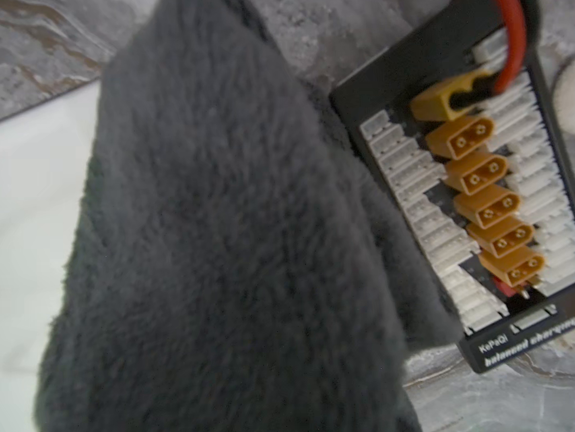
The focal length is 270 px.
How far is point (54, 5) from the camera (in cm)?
9.8
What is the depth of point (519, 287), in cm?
11.8
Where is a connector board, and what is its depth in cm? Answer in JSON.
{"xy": [461, 188], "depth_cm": 10.1}
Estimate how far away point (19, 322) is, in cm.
13.5
